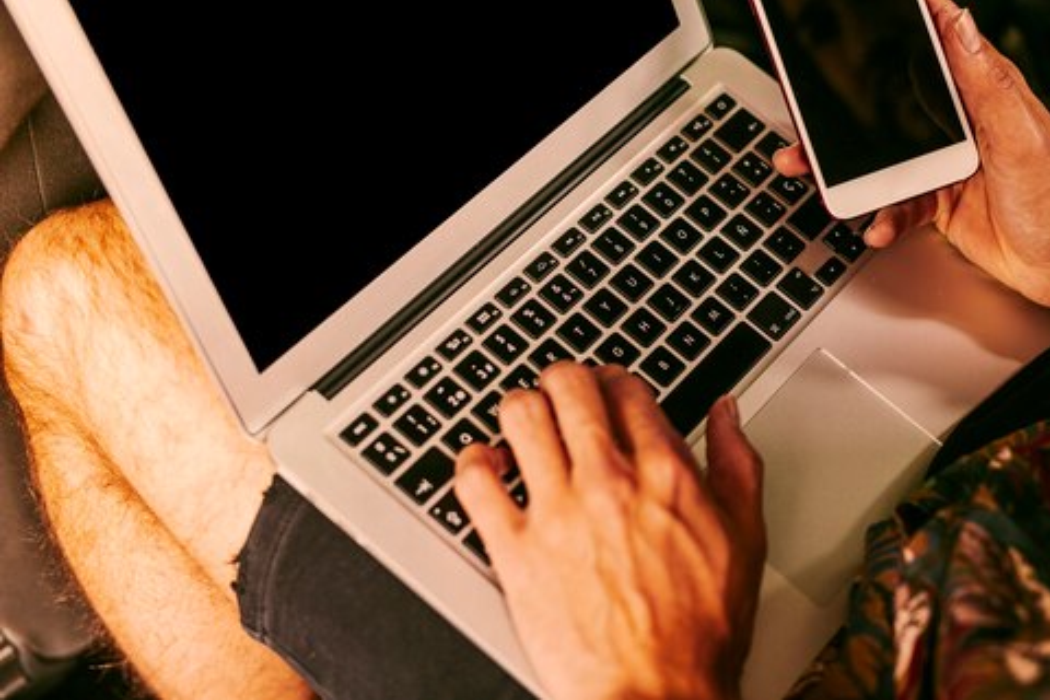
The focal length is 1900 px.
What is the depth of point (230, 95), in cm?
75.2
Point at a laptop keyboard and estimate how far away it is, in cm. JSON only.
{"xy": [622, 307], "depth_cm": 84.2}
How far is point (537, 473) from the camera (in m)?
0.769
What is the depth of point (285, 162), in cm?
77.7
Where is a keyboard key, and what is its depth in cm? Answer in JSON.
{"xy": [714, 377], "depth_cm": 83.6}
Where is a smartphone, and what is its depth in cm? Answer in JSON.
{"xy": [854, 38], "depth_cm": 85.4}
